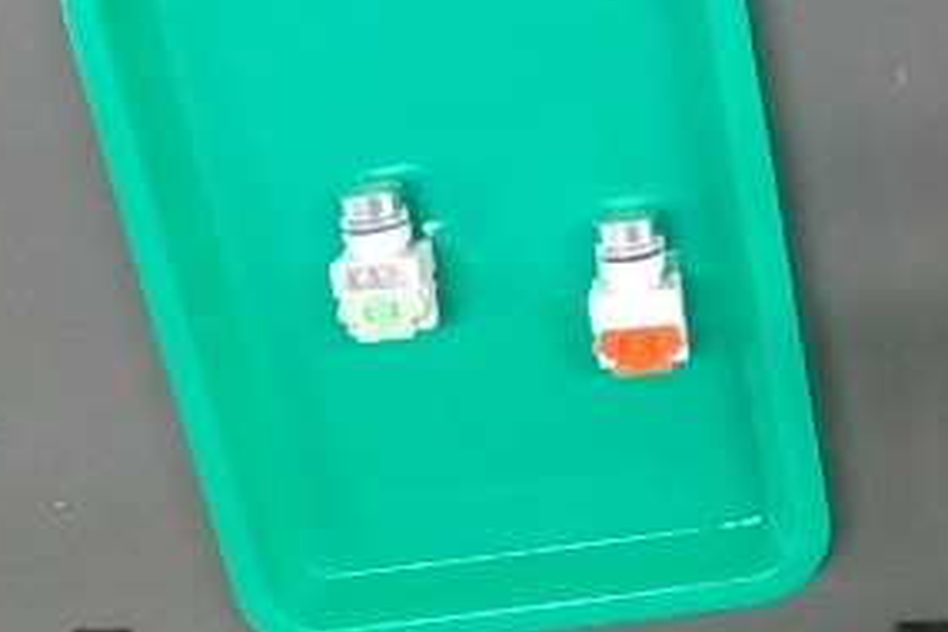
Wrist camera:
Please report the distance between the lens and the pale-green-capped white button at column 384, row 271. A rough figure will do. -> approximately 21 inches
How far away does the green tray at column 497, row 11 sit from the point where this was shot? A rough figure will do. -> approximately 20 inches
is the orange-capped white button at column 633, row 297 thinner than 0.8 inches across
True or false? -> false
